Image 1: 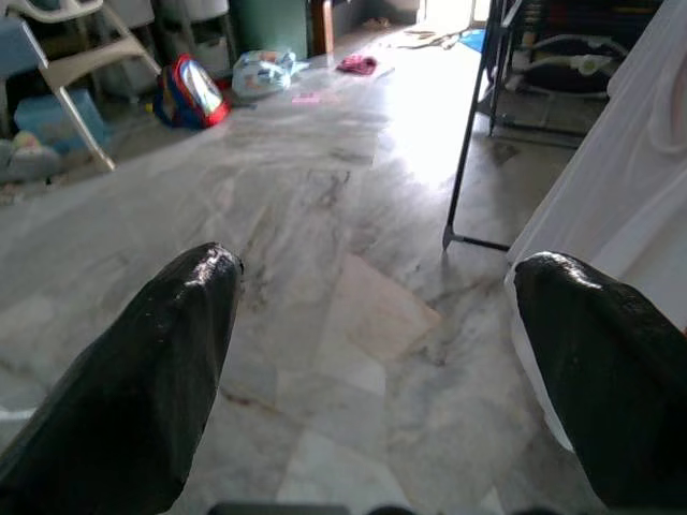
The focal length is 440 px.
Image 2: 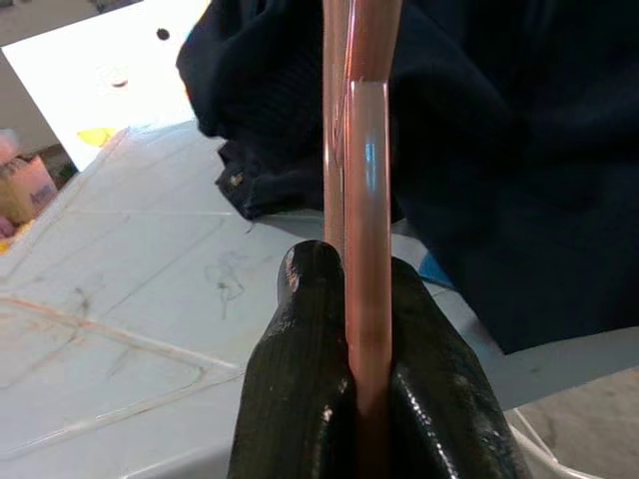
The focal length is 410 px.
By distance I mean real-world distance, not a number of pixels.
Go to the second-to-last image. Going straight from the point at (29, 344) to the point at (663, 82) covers 1316 millimetres.
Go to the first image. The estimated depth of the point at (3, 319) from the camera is 1126 millimetres.
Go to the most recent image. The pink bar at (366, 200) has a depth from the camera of 62 millimetres.
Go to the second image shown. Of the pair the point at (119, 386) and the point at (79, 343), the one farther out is the point at (79, 343).
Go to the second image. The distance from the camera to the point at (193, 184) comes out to 374 millimetres.
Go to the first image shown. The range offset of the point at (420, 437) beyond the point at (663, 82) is 399 millimetres.
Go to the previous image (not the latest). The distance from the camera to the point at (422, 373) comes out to 952 millimetres.
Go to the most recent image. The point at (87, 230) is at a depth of 357 millimetres.
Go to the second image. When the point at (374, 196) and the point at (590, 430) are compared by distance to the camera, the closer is the point at (374, 196).
